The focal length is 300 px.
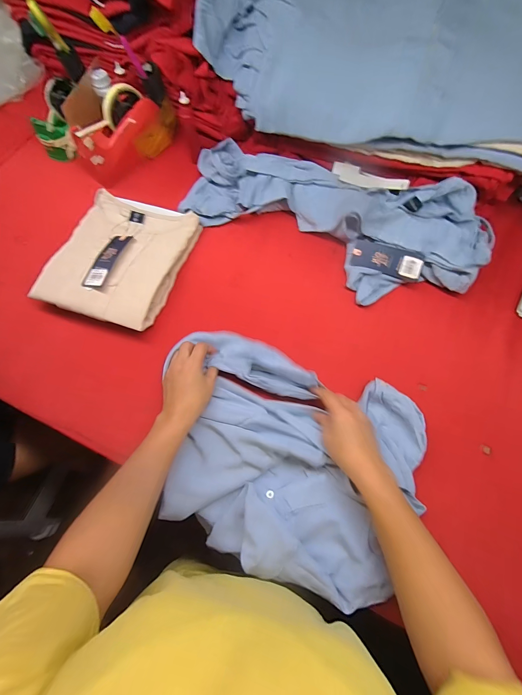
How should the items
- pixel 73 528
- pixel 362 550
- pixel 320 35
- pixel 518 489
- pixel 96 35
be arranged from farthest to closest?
pixel 96 35, pixel 320 35, pixel 518 489, pixel 362 550, pixel 73 528

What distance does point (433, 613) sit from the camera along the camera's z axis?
28.4 centimetres

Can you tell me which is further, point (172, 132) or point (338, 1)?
point (172, 132)

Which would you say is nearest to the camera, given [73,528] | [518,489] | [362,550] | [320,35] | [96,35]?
[73,528]

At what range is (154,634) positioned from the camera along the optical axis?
211mm

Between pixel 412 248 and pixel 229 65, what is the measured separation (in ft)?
1.600

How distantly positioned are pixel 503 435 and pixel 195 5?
0.859m

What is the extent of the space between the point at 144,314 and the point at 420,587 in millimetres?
501

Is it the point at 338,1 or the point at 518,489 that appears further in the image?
the point at 338,1

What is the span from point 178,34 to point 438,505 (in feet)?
2.917

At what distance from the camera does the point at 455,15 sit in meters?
0.468

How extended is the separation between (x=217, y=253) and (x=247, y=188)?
5.85 inches

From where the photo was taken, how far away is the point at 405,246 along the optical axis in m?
0.523

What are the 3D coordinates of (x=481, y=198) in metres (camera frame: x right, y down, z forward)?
(0.409, -0.277, 0.548)

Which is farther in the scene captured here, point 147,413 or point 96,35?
point 96,35

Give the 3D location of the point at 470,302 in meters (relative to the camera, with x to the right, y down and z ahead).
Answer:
(0.380, -0.082, 0.537)

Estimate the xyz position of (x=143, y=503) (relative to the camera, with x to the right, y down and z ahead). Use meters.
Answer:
(-0.141, 0.187, 0.354)

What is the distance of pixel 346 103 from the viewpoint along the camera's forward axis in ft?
1.643

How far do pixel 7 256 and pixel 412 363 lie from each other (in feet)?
2.558

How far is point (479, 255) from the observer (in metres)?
0.484

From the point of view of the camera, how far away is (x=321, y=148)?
0.619 meters

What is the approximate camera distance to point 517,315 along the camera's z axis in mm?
519

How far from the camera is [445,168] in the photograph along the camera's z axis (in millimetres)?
525
